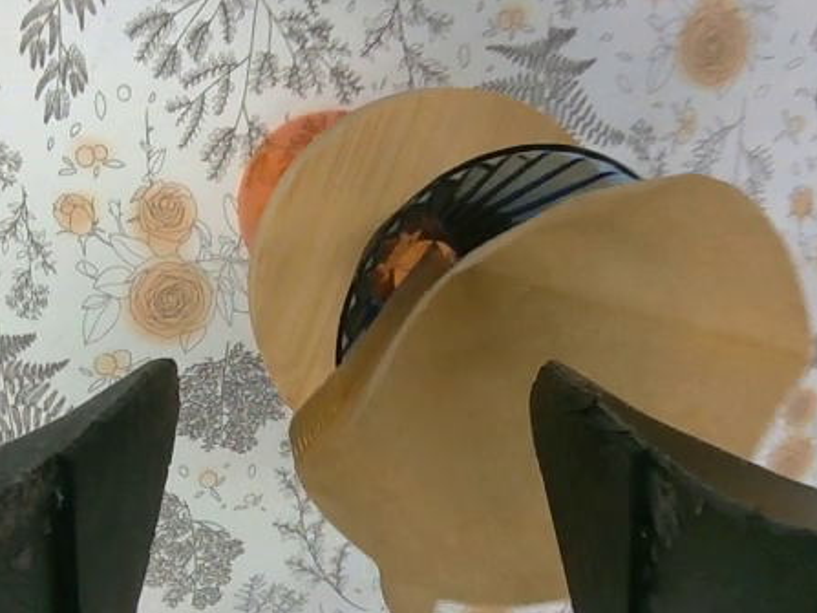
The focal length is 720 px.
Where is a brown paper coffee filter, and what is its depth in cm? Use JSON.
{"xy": [655, 286], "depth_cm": 17.0}
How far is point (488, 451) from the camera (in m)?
0.18
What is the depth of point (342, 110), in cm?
33.7
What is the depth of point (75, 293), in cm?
32.7
